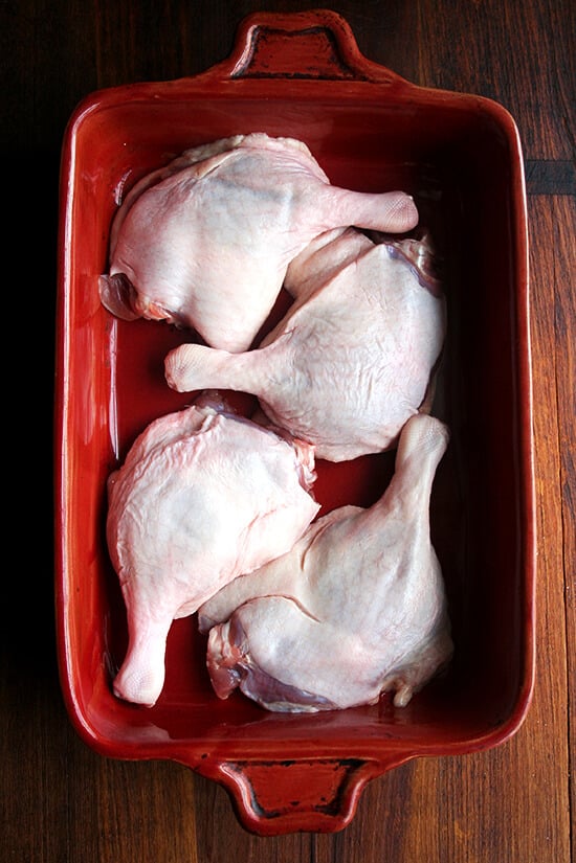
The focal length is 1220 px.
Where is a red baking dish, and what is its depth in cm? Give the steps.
Position in the image: (470, 399)
Opposite edges: (307, 16), (307, 825)
Size in the image = 825 - 16 = 809 px
Real size ≈ 37.0 cm
Depth = focal length * real size / size in the image = 1220 * 37.0 / 809 = 55.8 cm
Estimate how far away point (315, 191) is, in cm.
56.2
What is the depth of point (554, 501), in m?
0.605
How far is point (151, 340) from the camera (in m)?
0.592
